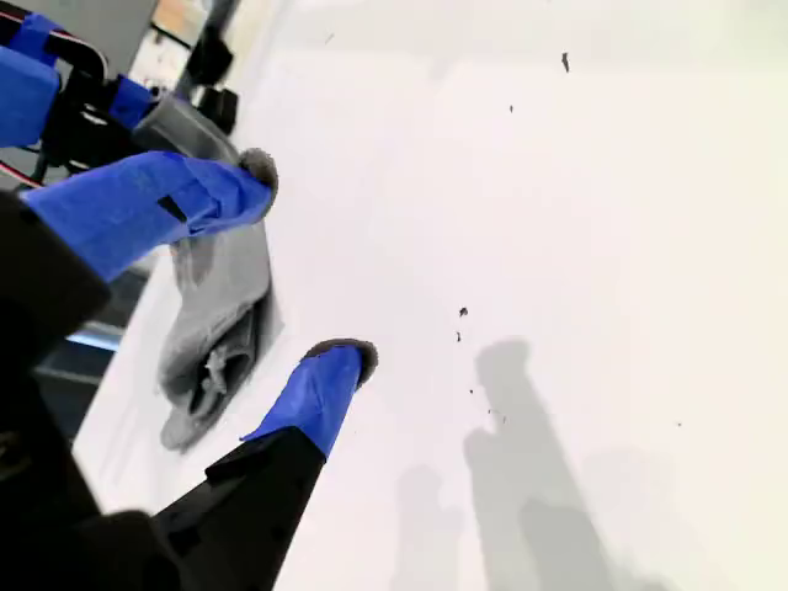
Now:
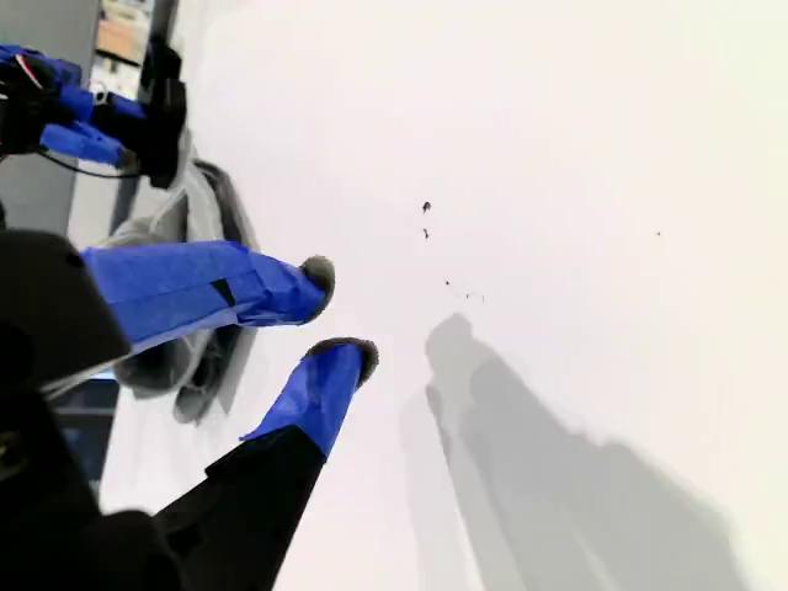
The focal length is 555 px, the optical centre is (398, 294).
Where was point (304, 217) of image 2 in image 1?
[360, 289]
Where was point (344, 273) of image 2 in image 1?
[390, 358]
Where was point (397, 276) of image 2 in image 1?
[443, 381]
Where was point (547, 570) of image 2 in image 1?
out of view
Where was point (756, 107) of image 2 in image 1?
out of view
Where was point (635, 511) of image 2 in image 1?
out of view
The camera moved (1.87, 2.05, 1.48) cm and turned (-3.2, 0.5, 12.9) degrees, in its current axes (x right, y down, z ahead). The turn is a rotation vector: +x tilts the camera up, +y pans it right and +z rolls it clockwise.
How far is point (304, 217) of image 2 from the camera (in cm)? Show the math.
Same point in image 1: (360, 289)
Lens distortion: small
With the camera's turn undone = (360, 289) rotated by (3.2, -0.5, -12.9) degrees = (351, 267)
Disparity in y = 267 − 217 = 50 px
Pixels from centre = 267 − 294 = -27 px
Depth = (focal length × move down − pixels from centre × move ahead) ÷ disparity = (555 × 2.05 − (-27) × 1.48) ÷ 50 = (1137.75 − (-39.96)) ÷ 50 = 1177.71 ÷ 50 = 23.6 cm
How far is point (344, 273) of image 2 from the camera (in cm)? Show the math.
Same point in image 1: (390, 358)
Lens distortion: small
With the camera's turn undone = (390, 358) rotated by (3.2, -0.5, -12.9) degrees = (396, 328)
Disparity in y = 328 − 273 = 55 px
Pixels from centre = 328 − 294 = 34 px
Depth = (focal length × move down − pixels from centre × move ahead) ÷ disparity = (555 × 2.05 − 34 × 1.48) ÷ 55 = (1137.75 − 50.32) ÷ 55 = 1087.43 ÷ 55 = 19.8 cm
